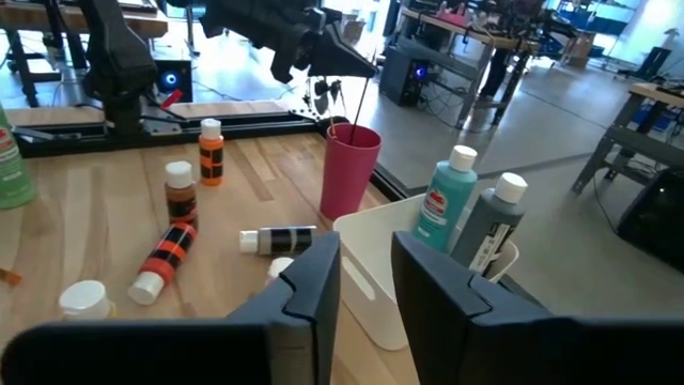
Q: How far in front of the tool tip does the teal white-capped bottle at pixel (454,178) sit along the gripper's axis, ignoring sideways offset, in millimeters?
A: About 288 mm.
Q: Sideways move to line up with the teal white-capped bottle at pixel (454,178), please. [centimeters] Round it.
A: 12 cm right, more or less.
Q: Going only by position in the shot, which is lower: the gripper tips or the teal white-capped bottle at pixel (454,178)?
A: The gripper tips are lower in the shot.
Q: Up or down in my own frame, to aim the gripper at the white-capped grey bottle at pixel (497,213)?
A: It's down.
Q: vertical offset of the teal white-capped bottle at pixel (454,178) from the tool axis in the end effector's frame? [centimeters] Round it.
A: It's 7 cm down in the gripper's frame.
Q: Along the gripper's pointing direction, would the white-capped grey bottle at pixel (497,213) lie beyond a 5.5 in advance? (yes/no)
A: Yes.
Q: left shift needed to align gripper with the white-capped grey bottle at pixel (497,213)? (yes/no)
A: No.
